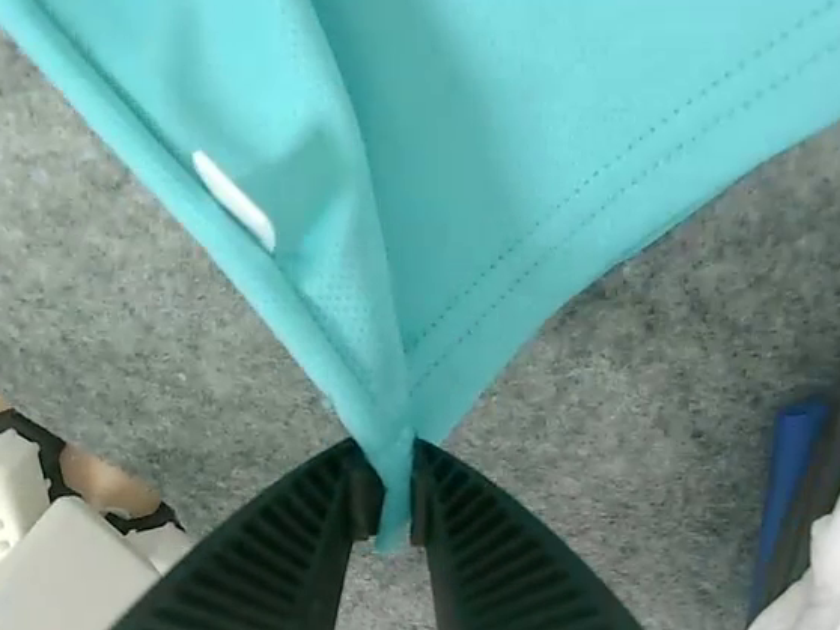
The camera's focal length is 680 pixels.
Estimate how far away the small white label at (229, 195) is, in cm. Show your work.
Actual size ≈ 2.2 cm
Edge pixels: (191, 156), (274, 241)
Size in the image = sqrt((274 - 191)^2 + (241 - 156)^2) = 119 px
Depth = focal length * actual size / size in the image = 680 * 2.2 / 119 = 12.6 cm
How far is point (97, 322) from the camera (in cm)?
18.0
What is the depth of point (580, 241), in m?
0.14
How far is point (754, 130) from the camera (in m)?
0.13
